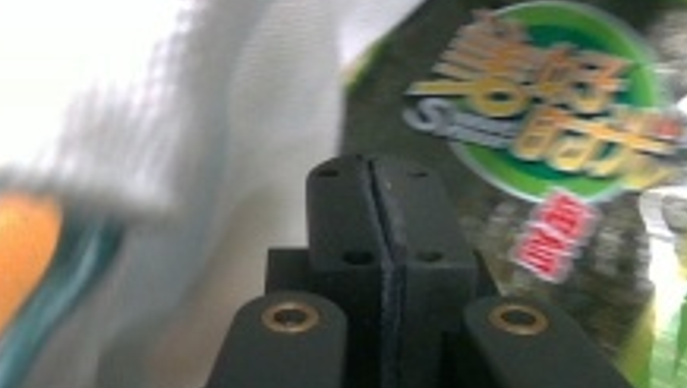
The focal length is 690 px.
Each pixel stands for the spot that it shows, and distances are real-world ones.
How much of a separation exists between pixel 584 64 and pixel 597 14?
13mm

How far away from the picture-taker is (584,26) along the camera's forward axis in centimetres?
16.3

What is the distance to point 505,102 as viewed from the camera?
0.518 ft

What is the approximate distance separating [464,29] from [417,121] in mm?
26

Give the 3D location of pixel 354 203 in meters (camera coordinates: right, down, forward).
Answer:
(0.002, 0.002, 0.102)

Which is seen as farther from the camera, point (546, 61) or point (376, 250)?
point (546, 61)

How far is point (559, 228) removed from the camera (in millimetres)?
147

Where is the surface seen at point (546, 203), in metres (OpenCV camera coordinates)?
(0.044, 0.002, 0.150)

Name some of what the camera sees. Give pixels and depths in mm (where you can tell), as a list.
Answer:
- white cloth [124,55]
- packet [549,102]: 158 mm

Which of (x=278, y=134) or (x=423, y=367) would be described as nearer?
(x=423, y=367)

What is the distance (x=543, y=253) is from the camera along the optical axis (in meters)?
0.145

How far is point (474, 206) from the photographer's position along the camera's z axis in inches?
5.87

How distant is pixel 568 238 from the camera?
147 millimetres

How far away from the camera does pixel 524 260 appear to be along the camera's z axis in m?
0.145

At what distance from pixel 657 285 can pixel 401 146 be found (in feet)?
0.199

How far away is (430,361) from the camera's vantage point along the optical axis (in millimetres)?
86

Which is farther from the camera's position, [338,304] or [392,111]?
[392,111]

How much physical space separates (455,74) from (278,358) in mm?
105
